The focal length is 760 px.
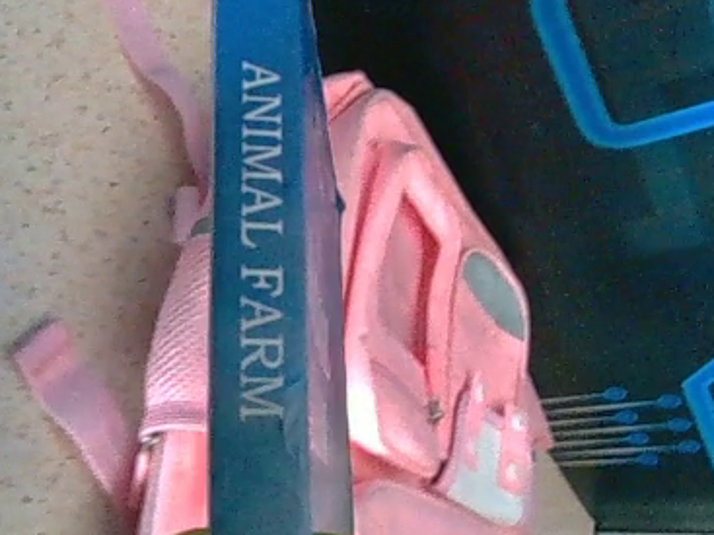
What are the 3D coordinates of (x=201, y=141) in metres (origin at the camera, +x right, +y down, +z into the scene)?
(-0.081, -0.065, 0.387)

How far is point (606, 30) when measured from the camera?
441 millimetres

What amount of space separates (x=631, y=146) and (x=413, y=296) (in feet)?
0.58

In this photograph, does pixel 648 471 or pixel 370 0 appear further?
pixel 648 471

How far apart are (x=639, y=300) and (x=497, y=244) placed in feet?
0.38

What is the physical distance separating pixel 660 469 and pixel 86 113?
0.65 m

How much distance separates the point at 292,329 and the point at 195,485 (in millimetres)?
235

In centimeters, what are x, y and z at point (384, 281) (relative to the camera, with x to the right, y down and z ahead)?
(1.2, 0.7, 37.5)

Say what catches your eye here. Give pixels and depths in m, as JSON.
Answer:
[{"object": "blue-spined book", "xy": [263, 224], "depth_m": 0.072}, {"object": "bag", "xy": [419, 320], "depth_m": 0.422}]

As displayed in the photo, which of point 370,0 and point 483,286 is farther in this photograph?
point 483,286

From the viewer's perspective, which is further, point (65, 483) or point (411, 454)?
point (411, 454)

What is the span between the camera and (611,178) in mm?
516

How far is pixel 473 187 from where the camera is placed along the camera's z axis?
540mm

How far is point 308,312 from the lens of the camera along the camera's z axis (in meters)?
0.07

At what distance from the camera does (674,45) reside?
0.44m

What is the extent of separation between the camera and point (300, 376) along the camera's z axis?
0.07 m

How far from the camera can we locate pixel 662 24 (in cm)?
43.3

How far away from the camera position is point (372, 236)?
352 mm
